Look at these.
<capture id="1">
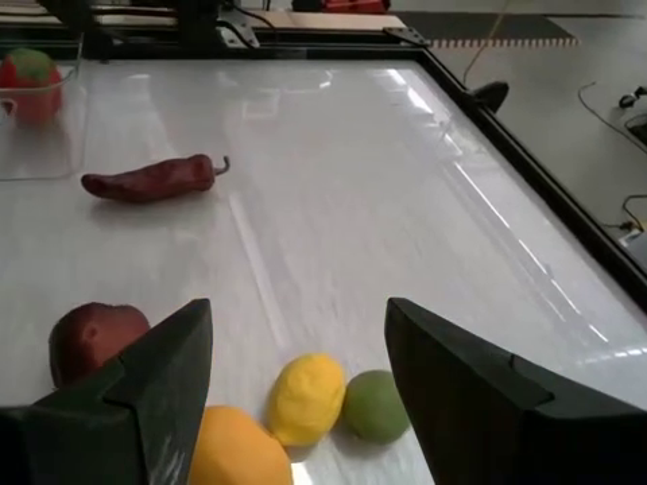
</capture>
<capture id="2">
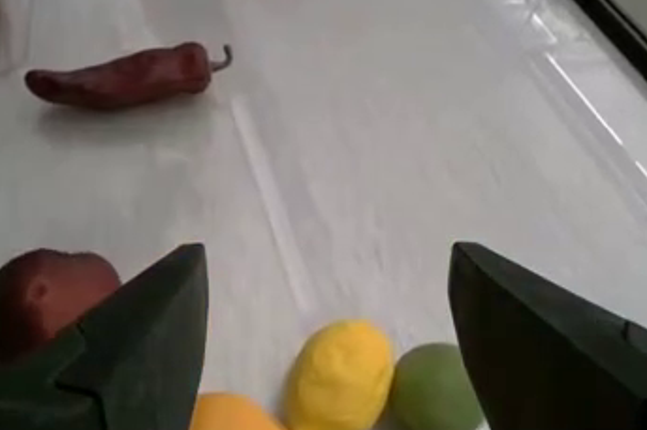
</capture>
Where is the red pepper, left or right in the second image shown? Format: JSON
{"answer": "left"}

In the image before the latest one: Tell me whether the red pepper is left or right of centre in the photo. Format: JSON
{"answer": "left"}

